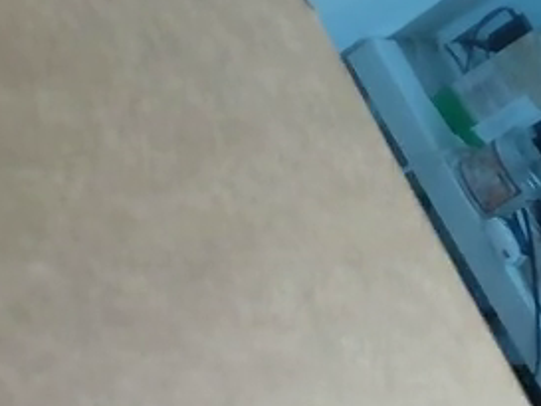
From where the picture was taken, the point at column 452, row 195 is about 45 inches away.
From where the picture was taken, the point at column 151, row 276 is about 6 inches away.
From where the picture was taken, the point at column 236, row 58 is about 8 inches away.
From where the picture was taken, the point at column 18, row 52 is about 6 inches away.
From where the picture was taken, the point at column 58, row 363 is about 5 inches away.
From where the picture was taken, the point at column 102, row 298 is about 6 inches away.
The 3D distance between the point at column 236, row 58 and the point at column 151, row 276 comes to 2 inches.
